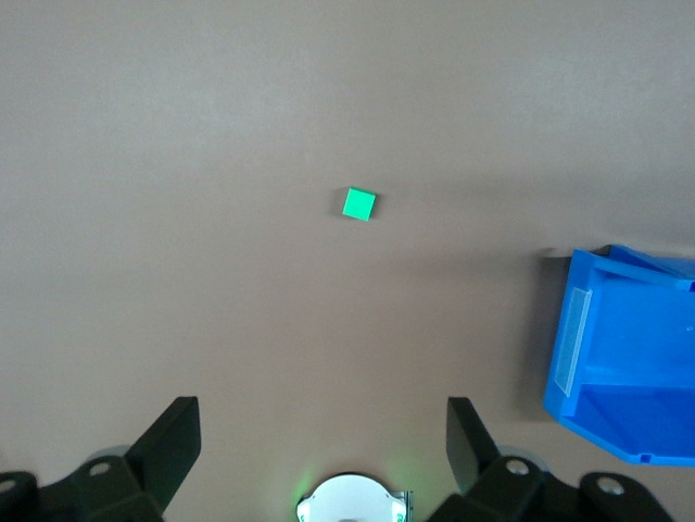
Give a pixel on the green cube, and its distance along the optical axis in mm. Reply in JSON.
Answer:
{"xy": [359, 204], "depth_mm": 549}

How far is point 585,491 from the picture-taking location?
9.6 centimetres

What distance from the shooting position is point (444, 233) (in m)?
0.582

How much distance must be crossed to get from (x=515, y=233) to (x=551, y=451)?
37.0cm

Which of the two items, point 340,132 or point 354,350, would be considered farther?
point 354,350

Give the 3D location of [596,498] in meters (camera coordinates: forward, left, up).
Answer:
(0.092, -0.054, -0.052)

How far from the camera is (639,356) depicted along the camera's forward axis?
2.023 feet

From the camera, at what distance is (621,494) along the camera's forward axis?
93mm

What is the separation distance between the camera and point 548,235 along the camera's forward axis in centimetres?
57.6

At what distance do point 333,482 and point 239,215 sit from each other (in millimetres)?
460

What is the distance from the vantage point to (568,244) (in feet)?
1.898

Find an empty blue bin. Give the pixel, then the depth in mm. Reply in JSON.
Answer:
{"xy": [624, 348], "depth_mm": 614}

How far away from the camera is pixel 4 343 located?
2.150ft

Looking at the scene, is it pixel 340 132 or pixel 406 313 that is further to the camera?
pixel 406 313

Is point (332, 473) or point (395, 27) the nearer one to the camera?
point (395, 27)

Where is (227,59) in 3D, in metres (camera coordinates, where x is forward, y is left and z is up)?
(0.530, 0.156, 0.261)

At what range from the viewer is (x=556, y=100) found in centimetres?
53.1

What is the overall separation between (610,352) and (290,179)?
0.528m

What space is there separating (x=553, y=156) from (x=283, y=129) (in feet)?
1.165
